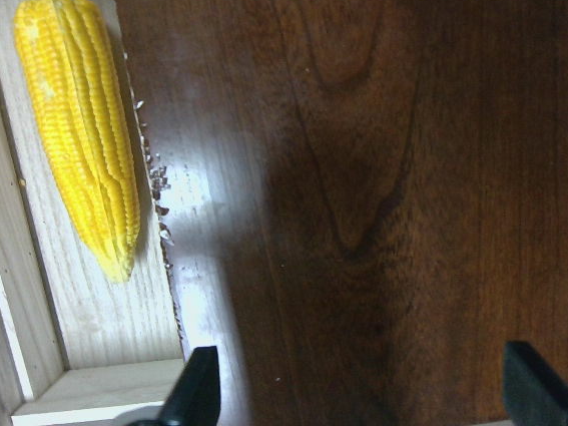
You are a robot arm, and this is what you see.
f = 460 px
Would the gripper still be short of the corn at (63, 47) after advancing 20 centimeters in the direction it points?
No
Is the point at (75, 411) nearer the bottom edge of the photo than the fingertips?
Yes
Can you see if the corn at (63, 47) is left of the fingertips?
Yes
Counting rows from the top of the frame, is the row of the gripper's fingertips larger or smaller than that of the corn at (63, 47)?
Larger
